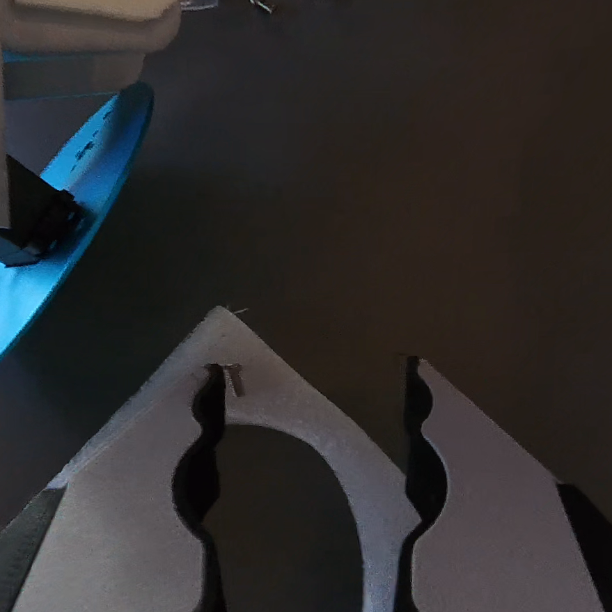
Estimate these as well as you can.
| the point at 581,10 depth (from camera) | 19.3 cm |
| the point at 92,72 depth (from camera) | 20.4 cm |
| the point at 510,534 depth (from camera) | 7.7 cm |
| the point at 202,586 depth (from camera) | 7.0 cm |
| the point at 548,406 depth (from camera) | 14.7 cm |
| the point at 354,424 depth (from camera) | 16.1 cm |
